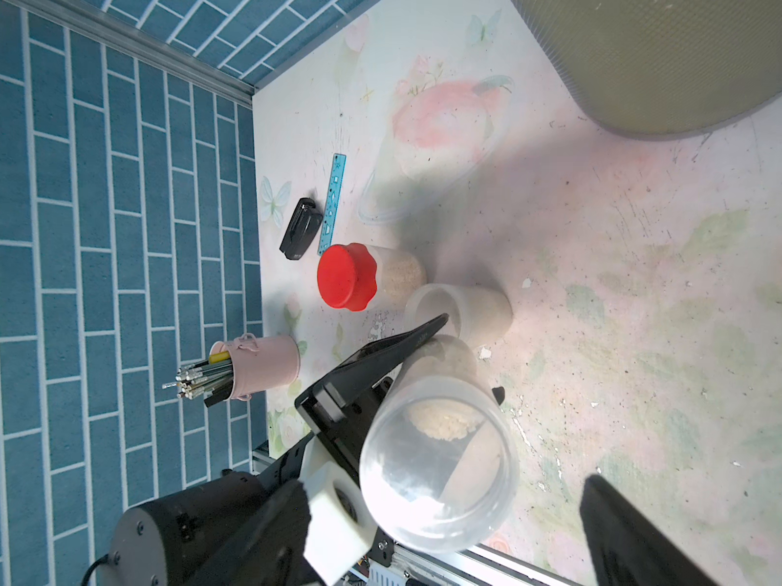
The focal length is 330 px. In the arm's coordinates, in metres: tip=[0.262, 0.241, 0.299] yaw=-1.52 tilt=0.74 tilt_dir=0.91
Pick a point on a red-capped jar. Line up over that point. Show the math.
Red-capped jar: at (349, 277)
Spot straight below the gripper: (603, 357)
Error right in the image ≈ -0.223 m
Error up in the image ≈ 0.073 m
Image right, in the arm's axes = (cos(yaw), sin(yaw)) = (cos(-1.52), sin(-1.52)) = (0.051, -0.999)
Image up, in the arm's axes = (-sin(yaw), cos(yaw)) = (0.999, 0.051)
Move = error right × image right + error up × image up = -0.223 × (0.051, -0.999) + 0.073 × (0.999, 0.051) = (0.062, 0.227) m
New position = tip + move = (0.262, 0.241) + (0.062, 0.227) = (0.324, 0.468) m
Length of the move = √(0.062² + 0.227²) = 0.235 m
Already lined up (within 0.02 m)? 0.235 ≥ 0.02, so no
